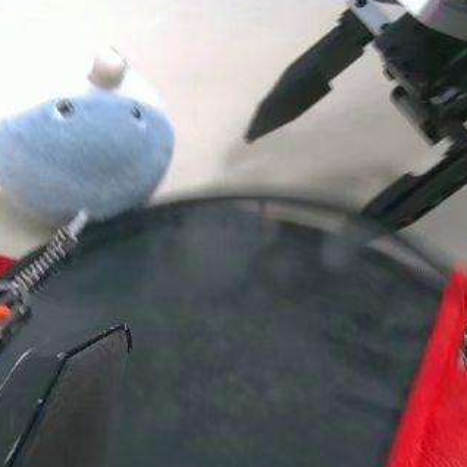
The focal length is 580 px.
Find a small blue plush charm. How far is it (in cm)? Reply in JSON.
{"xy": [91, 151], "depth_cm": 24.0}
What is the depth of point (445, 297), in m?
0.23
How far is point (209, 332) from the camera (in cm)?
21.9
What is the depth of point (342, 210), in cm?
27.4
